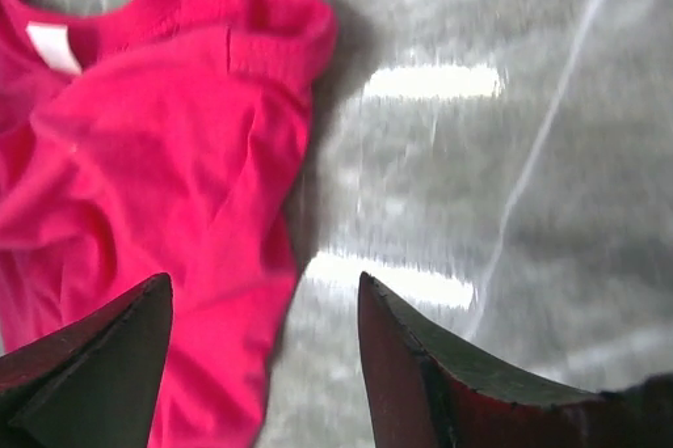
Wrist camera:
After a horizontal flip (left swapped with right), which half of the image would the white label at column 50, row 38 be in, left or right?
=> Right.
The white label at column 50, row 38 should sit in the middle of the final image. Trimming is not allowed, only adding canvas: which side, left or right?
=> Left.
